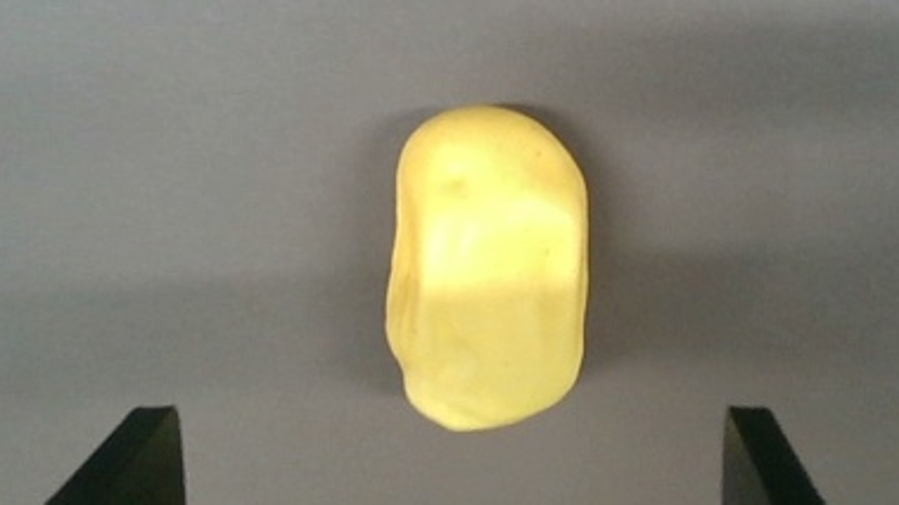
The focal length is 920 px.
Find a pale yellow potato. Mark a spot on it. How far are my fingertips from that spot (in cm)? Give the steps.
Where the fingertips would meet: pixel (454, 469), depth ≈ 16.4 cm
Pale yellow potato: pixel (492, 205), depth ≈ 23.2 cm
Ahead = object depth − fingertip depth = 23.2 − 16.4 = 6.8 cm
Right of the fingertips ≈ 0.5 cm
Down from the fingertips ≈ -4.1 cm
Distance = √(ahead² + right² + down²) = √(6.8² + 0.5² + (-4.1)²) = 8.0 cm
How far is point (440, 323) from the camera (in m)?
0.235
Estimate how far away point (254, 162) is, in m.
0.278
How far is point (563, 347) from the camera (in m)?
0.242
